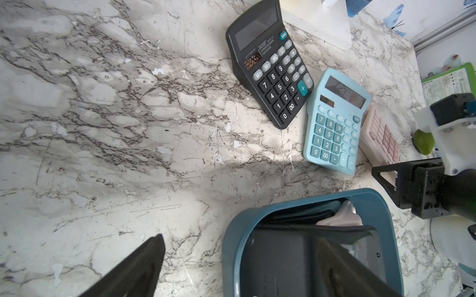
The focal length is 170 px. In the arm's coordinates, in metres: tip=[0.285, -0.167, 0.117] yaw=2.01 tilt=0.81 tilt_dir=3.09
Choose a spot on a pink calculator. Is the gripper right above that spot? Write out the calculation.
Pink calculator: pixel (377, 143)
Where the gripper would land: (197, 219)
Offset right in the image: about 0.322 m
Offset up in the image: about 0.113 m
Image right, in the arm's axes = (cos(yaw), sin(yaw)) = (cos(2.01), sin(2.01)) = (-0.425, 0.905)
Image up, in the arm's axes = (-sin(yaw), cos(yaw)) = (-0.905, -0.425)
Move = offset right * image right + offset up * image up = 0.322 * (-0.425, 0.905) + 0.113 * (-0.905, -0.425) = (-0.239, 0.243) m
Goal = tip + move = (0.285, -0.167) + (-0.239, 0.243) = (0.046, 0.076) m
Distance to move = sqrt((-0.239)^2 + 0.243^2) = 0.341 m
Lined up (within 0.02 m)? 0.341 >= 0.02, so no
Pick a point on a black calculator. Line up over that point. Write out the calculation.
Black calculator: pixel (270, 69)
Where the gripper would land: (197, 219)
Offset right in the image: about 0.085 m
Offset up in the image: about 0.189 m
Image right, in the arm's axes = (cos(yaw), sin(yaw)) = (cos(2.01), sin(2.01)) = (-0.425, 0.905)
Image up, in the arm's axes = (-sin(yaw), cos(yaw)) = (-0.905, -0.425)
Move = offset right * image right + offset up * image up = 0.085 * (-0.425, 0.905) + 0.189 * (-0.905, -0.425) = (-0.207, -0.003) m
Goal = tip + move = (0.285, -0.167) + (-0.207, -0.003) = (0.078, -0.170) m
Distance to move = sqrt((-0.207)^2 + (-0.003)^2) = 0.207 m
Lined up already (within 0.02 m)? 0.207 >= 0.02, so no
